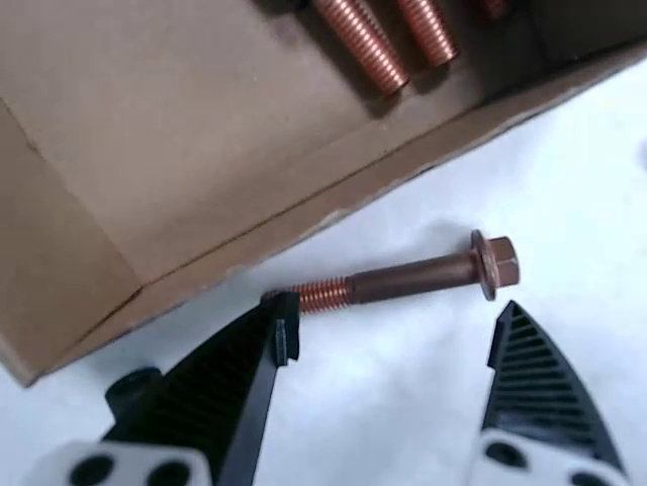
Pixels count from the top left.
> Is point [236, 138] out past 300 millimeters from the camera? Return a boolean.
false
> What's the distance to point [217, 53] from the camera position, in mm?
138 millimeters
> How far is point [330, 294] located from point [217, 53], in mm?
80 millimeters
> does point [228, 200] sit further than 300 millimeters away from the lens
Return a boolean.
false
